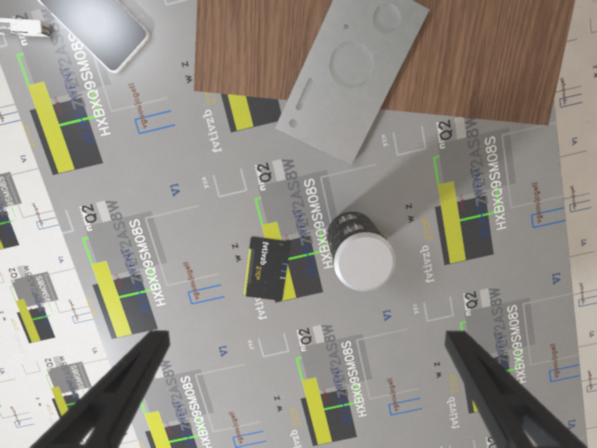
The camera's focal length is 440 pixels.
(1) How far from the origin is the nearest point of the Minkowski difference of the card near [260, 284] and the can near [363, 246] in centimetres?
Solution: 4.9 centimeters.
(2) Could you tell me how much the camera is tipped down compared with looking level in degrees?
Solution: 77 deg.
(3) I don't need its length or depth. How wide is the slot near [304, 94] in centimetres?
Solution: 0.7 centimeters.
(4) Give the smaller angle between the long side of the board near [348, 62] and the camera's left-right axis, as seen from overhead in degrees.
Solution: 65 deg.
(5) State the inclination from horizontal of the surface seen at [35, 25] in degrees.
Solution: 1 deg.
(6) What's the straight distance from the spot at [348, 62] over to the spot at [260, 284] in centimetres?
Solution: 30.6 centimeters.
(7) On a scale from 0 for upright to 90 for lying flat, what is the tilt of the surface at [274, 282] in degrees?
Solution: 90 deg.
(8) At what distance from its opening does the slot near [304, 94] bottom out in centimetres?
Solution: 0.5 centimeters.
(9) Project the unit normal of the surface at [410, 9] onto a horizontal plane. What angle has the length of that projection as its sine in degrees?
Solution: 0 deg.
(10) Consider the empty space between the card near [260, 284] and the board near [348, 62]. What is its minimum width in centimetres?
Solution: 12.7 centimeters.
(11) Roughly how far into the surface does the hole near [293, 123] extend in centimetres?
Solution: 0.5 centimeters.
